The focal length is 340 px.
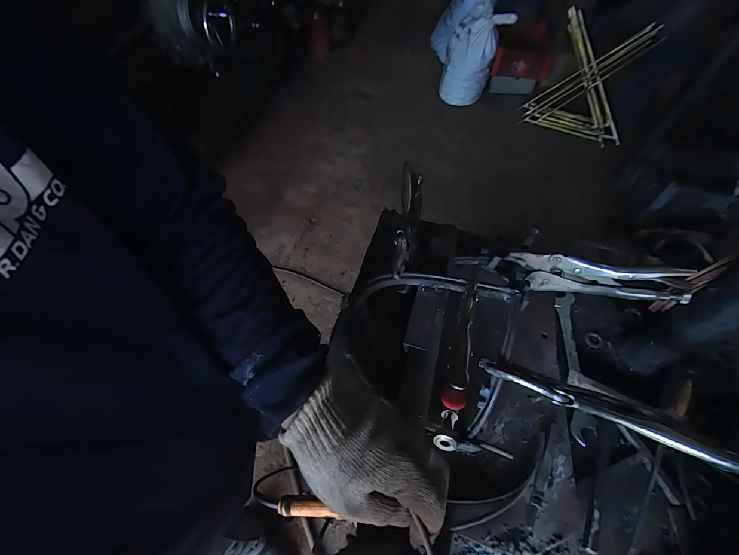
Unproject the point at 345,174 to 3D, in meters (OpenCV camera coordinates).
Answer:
(-0.132, -0.567, 1.876)

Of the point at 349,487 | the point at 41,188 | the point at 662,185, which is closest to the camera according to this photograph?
the point at 41,188

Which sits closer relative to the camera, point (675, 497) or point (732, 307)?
point (732, 307)

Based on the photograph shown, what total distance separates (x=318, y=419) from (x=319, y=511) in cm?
42.8

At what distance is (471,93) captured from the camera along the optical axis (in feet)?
7.105

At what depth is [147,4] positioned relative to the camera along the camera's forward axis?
1.288 m

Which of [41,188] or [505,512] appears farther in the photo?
[505,512]

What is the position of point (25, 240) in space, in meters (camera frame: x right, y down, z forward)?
(-0.155, -0.017, 0.153)

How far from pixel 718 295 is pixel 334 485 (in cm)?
40.0

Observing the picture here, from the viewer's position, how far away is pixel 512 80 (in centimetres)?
217.5

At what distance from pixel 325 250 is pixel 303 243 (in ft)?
0.388

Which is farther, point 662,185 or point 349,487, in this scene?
point 662,185

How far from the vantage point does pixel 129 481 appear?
0.206 metres

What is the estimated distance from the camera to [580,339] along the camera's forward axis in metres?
0.470

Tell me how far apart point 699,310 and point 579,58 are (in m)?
2.324

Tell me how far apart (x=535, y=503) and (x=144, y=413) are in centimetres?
36.2

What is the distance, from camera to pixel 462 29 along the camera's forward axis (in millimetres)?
2060

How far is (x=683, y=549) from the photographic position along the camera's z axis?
0.355 meters

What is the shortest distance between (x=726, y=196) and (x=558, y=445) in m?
1.796

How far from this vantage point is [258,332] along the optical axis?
0.883 feet

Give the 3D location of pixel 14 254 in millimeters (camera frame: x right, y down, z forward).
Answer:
(-156, -10, 149)

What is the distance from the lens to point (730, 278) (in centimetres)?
32.4

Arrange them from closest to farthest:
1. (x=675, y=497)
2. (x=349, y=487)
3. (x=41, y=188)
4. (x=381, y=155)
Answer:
(x=41, y=188), (x=349, y=487), (x=675, y=497), (x=381, y=155)
